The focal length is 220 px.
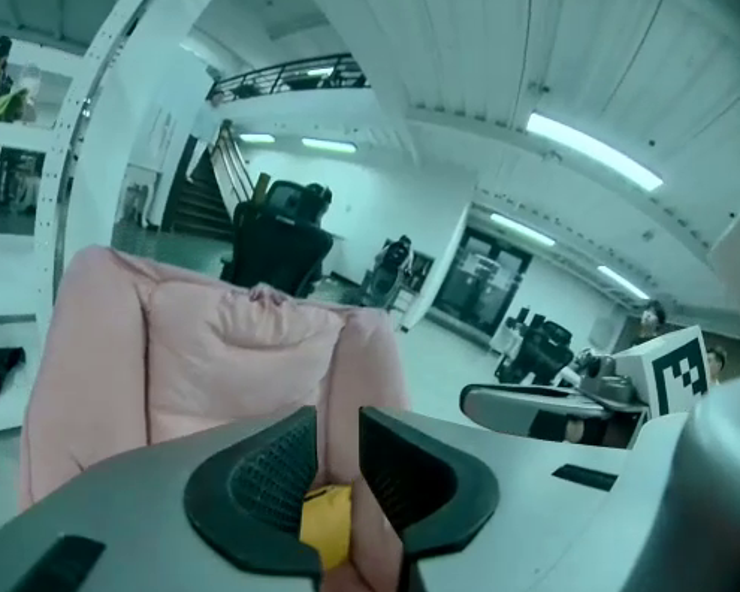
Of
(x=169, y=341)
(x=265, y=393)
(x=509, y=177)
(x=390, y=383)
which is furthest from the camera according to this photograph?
(x=509, y=177)

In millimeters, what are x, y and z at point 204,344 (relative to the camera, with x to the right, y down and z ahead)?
(-239, 72, 269)

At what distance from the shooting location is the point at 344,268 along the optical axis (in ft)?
13.06

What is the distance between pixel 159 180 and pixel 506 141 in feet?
13.36

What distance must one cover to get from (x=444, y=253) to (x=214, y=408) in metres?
3.64

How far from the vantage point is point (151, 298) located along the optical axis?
0.23 m

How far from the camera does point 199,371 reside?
0.26 metres

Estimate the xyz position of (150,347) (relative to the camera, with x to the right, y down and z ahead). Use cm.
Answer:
(-31.1, 7.6, 22.7)

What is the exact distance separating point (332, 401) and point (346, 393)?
3.7cm

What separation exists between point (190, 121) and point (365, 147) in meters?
2.88

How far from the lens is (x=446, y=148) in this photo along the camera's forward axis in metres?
2.82

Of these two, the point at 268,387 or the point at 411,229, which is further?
the point at 411,229

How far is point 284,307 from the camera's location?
1.293ft

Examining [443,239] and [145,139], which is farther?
[443,239]

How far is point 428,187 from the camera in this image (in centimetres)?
350.9

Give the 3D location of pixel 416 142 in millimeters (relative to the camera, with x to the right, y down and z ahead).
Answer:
(712, -2153, 2853)

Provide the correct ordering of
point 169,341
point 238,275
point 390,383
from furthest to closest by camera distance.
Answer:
point 238,275
point 390,383
point 169,341

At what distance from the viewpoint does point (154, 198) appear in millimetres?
1845

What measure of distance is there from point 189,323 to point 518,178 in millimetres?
3682

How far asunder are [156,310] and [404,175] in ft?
13.29

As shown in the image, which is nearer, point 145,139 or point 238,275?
point 238,275

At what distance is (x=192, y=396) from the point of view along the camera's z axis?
0.25 metres

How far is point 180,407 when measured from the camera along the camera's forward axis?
24.0cm
